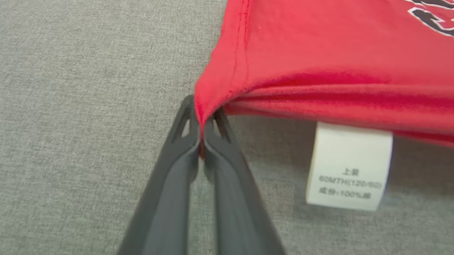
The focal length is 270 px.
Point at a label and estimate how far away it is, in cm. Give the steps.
Pixel: (348, 165)
Endpoints: (343, 208), (355, 127)
Size in pixels = sqrt((355 - 343)**2 + (208 - 127)**2) = 82 px
Actual size ~ 3.2 cm
Depth = focal length * actual size / size in pixels = 270 * 3.2 / 82 = 10.5 cm
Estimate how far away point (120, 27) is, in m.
0.197
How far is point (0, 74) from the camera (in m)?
0.169
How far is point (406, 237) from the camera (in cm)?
11.8
